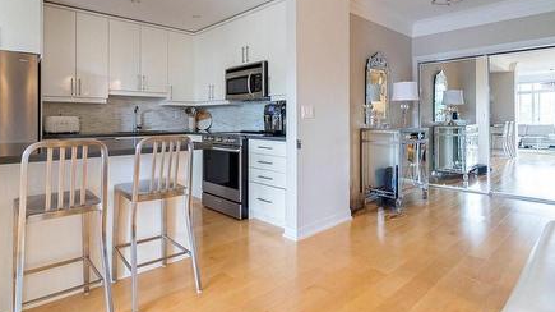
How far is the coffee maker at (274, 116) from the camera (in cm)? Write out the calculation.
Opposite edges: (274, 101), (274, 135)
Real size ≈ 39.7 cm
Size in the image = 135 - 101 = 34 px
Focal length ≈ 310 px
Depth = focal length * real size / size in the image = 310 * 39.7 / 34 = 362.0 cm
